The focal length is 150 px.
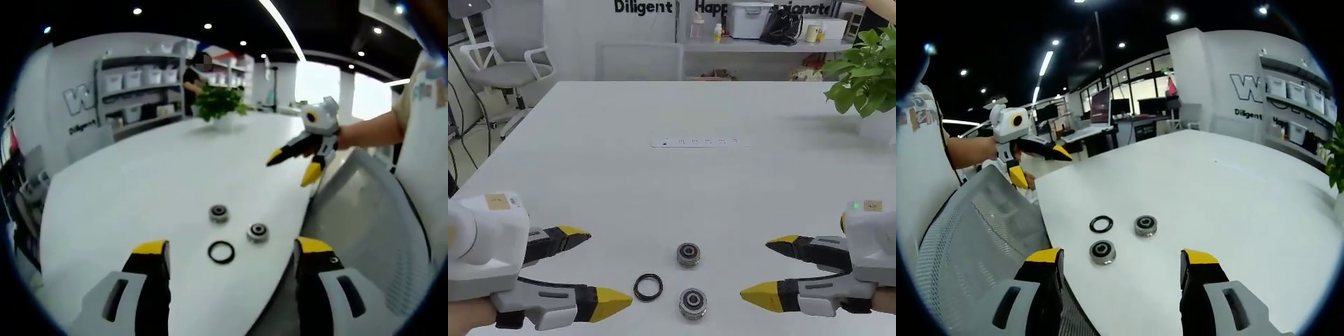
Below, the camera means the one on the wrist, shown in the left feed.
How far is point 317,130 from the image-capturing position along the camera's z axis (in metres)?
0.260

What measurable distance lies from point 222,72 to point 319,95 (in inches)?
125.78

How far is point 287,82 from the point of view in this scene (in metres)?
4.171

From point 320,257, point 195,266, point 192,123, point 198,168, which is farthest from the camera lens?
point 192,123

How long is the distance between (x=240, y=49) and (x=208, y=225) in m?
5.115

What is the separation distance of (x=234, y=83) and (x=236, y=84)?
9.4 centimetres

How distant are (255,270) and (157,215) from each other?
0.243 metres

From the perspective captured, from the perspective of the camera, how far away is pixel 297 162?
54.5 centimetres

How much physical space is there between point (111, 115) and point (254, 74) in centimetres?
452.2

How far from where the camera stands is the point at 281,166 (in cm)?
51.6

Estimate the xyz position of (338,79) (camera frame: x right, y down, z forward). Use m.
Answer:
(3.543, -3.009, 3.149)

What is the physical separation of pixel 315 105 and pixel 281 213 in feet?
0.815

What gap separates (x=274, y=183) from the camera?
424 millimetres

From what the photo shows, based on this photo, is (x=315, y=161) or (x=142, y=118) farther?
(x=142, y=118)

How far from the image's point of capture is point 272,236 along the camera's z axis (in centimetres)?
26.7

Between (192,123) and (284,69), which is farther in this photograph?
(284,69)

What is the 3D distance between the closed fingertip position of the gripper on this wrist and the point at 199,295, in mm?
145

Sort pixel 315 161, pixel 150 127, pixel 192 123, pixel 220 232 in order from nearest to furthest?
pixel 315 161, pixel 220 232, pixel 192 123, pixel 150 127

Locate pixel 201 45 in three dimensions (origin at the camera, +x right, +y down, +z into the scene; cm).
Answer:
(-66.7, -307.4, 261.8)

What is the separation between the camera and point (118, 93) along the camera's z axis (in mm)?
1519

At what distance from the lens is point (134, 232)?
258 millimetres

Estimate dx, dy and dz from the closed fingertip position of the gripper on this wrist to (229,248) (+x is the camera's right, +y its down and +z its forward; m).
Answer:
(-0.004, 0.080, 0.132)

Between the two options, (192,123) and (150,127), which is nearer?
(192,123)

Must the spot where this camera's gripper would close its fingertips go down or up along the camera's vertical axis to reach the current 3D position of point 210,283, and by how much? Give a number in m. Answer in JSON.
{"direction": "down", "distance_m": 0.117}

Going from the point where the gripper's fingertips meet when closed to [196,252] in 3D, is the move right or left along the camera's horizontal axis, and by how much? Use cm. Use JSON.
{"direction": "left", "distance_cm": 6.3}

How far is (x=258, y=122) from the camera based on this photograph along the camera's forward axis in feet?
3.920

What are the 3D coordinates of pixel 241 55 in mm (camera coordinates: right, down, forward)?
(357, -3525, 3498)
